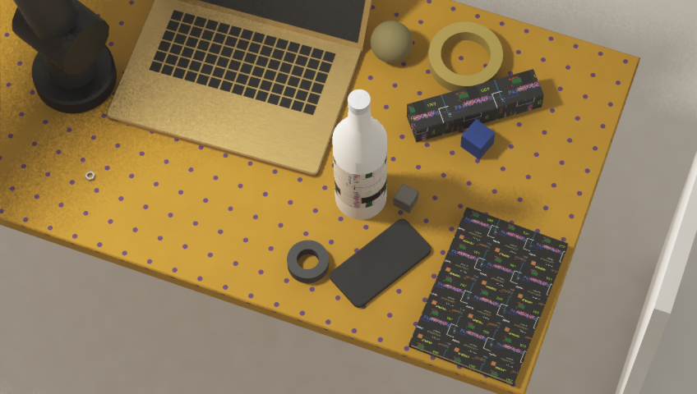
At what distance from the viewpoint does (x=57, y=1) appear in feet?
8.281

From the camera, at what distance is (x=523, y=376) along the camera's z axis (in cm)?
257.5

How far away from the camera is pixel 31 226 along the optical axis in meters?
2.685

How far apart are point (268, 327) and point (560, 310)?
0.545 metres

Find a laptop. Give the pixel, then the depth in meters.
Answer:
[245, 75], 2.774 meters

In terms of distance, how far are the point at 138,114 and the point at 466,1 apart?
1125mm

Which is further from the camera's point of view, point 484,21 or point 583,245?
point 583,245

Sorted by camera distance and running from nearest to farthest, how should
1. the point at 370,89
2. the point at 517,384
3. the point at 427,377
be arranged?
the point at 517,384
the point at 370,89
the point at 427,377

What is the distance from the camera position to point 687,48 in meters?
3.635

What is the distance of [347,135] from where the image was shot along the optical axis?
2.492m

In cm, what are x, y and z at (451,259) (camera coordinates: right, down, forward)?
(14.9, 9.1, 263.9)

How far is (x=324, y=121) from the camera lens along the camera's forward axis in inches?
107.86

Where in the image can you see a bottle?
(360, 160)

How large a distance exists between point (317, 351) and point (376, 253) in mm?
755

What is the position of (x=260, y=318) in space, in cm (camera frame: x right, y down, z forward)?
(-16.3, 22.7, 340.0)

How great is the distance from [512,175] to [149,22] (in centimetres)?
60.9

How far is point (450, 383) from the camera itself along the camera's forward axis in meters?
3.340

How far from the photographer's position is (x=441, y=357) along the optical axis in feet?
8.486
